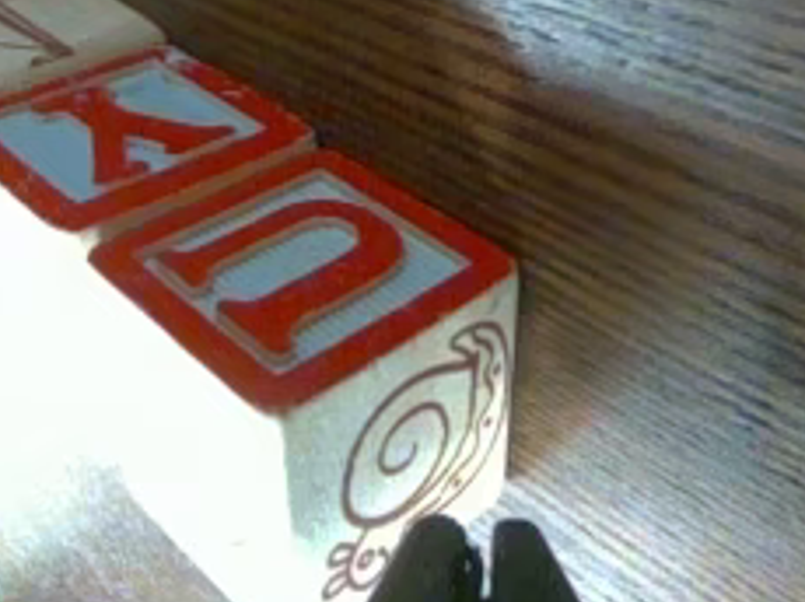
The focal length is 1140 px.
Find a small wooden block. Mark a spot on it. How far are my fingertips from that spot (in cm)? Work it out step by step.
Where the fingertips would meet: pixel (467, 574), depth ≈ 9.5 cm
Small wooden block: pixel (313, 365), depth ≈ 9.3 cm
Ahead = object depth - fingertip depth = 9.3 - 9.5 = -0.2 cm
Right of the fingertips ≈ -1.3 cm
Down from the fingertips ≈ -1.8 cm
Distance = √(ahead² + right² + down²) = √((-0.2)² + (-1.3)² + (-1.8)²) = 2.2 cm
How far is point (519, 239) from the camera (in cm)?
10.6
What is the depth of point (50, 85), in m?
0.130
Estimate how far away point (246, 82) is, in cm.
13.2
